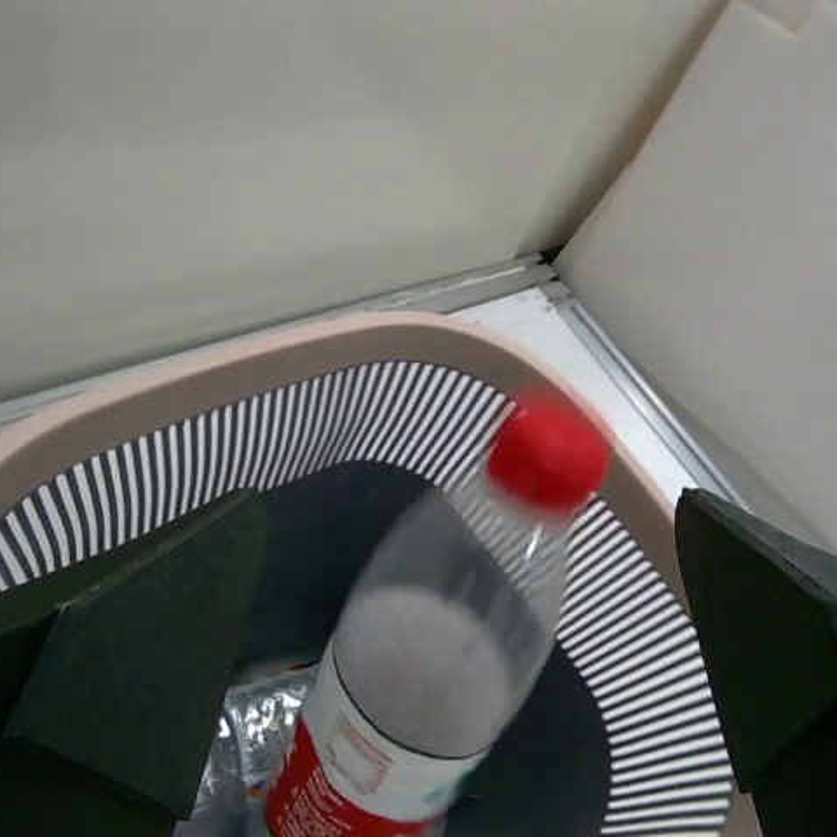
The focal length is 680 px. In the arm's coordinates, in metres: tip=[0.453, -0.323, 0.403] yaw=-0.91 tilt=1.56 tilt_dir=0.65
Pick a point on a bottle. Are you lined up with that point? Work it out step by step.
Bottle: pixel (442, 644)
Spot straight below the gripper: (389, 615)
Gap right in the image ~ 0.015 m
Gap up in the image ~ -0.009 m
Image right, in the arm's axes = (cos(yaw), sin(yaw)) = (cos(-0.91), sin(-0.91)) = (0.614, -0.790)
Image up, in the arm's axes = (-sin(yaw), cos(yaw)) = (0.790, 0.614)
Move = gap right * image right + gap up * image up = 0.015 * (0.614, -0.790) + (-0.009) * (0.790, 0.614) = (0.002, -0.017) m
New position = tip + move = (0.453, -0.323) + (0.002, -0.017) = (0.455, -0.340) m
Distance to move = sqrt(0.002**2 + (-0.017)**2) = 0.017 m
Lined up (within 0.02 m)? 0.017 < 0.02, so yes
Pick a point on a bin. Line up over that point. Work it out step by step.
Bin: pixel (340, 417)
Spot straight below the gripper: (389, 615)
Gap right in the image ~ -0.017 m
Gap up in the image ~ 0.116 m
Image right, in the arm's axes = (cos(yaw), sin(yaw)) = (cos(-0.91), sin(-0.91)) = (0.614, -0.790)
Image up, in the arm's axes = (-sin(yaw), cos(yaw)) = (0.790, 0.614)
Move = gap right * image right + gap up * image up = -0.017 * (0.614, -0.790) + 0.116 * (0.790, 0.614) = (0.081, 0.085) m
New position = tip + move = (0.453, -0.323) + (0.081, 0.085) = (0.534, -0.238) m
Distance to move = sqrt(0.081**2 + 0.085**2) = 0.117 m
Lined up to begin with (within 0.02 m)? 0.117 >= 0.02, so no
